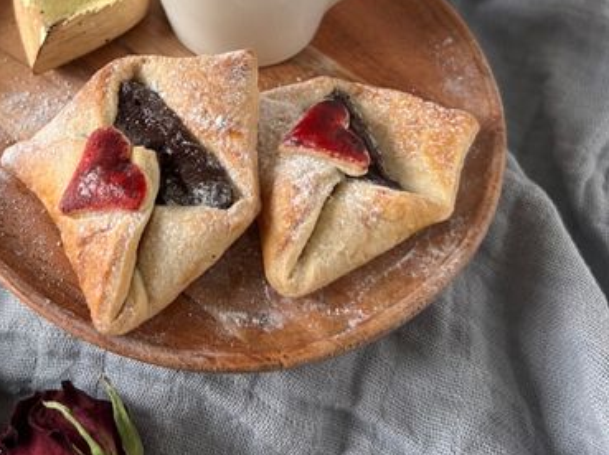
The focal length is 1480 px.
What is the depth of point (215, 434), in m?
0.451
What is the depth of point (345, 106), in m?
0.460
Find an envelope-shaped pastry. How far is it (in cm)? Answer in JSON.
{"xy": [147, 177], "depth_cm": 43.2}
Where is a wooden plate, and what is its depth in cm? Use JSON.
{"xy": [231, 284], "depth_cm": 44.2}
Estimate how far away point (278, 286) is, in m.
0.432
